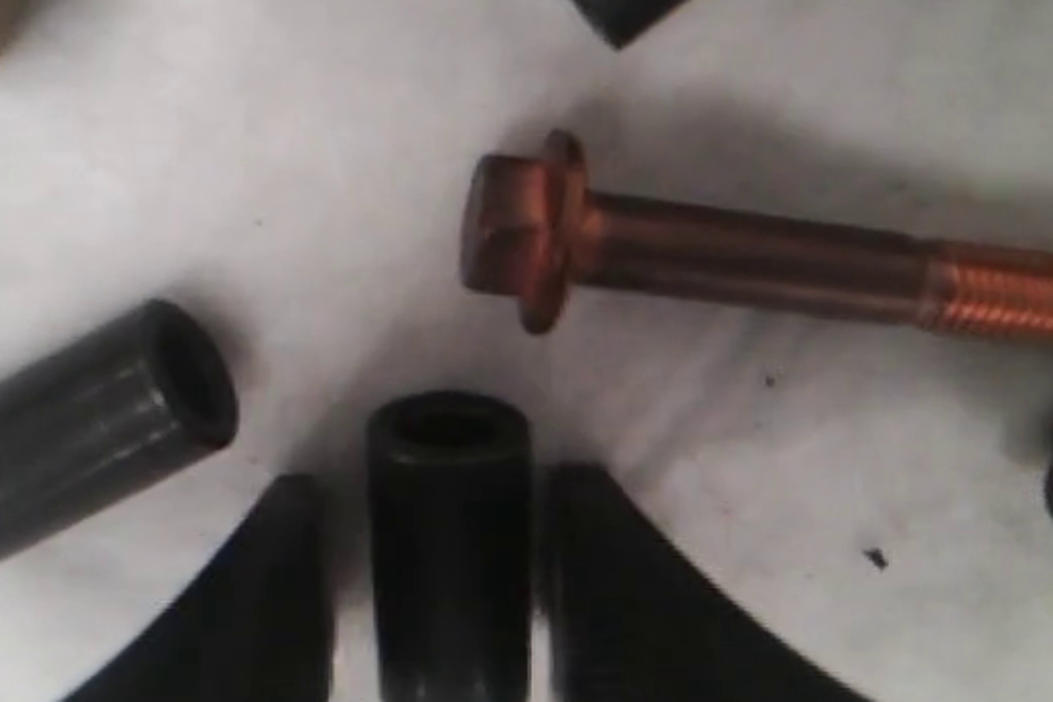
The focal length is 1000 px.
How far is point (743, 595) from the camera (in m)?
0.12
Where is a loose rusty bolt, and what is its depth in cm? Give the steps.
Position in the image: (733, 254)
Endpoints: (463, 230), (974, 243)
Span in pixels = √((974 − 463)² + (243 − 230)²) = 511 px
Real span ≈ 5.4 cm
Distance from the camera = focal length × real span ÷ span in pixels = 1000 × 5.4 ÷ 511 = 10.6 cm
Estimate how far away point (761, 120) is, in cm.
10.8
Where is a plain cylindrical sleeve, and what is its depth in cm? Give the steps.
Position in the image: (449, 560)
Endpoints: (372, 566), (530, 566)
Span in pixels = 530 − 372 = 158 px
Real span ≈ 1.7 cm
Distance from the camera = focal length × real span ÷ span in pixels = 1000 × 1.7 ÷ 158 = 10.8 cm
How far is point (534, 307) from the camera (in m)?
0.10
